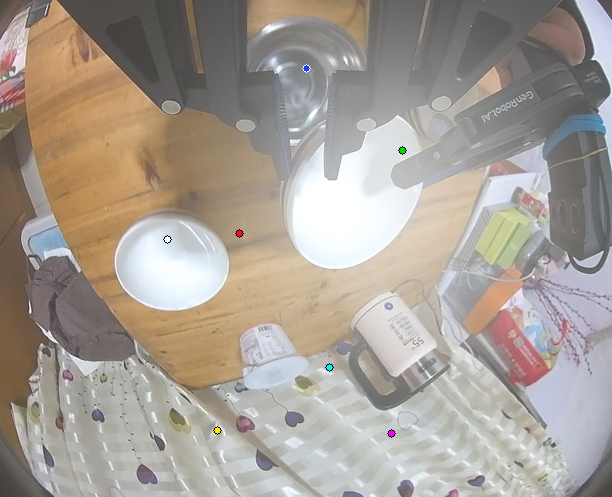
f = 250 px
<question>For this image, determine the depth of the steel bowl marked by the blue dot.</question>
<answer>190 mm.</answer>
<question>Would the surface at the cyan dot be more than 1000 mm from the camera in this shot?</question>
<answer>Nope.</answer>
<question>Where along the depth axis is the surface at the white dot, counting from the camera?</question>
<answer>221 mm.</answer>
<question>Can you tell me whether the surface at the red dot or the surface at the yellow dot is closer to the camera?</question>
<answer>The surface at the red dot.</answer>
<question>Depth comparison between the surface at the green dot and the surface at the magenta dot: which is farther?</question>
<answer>The surface at the magenta dot.</answer>
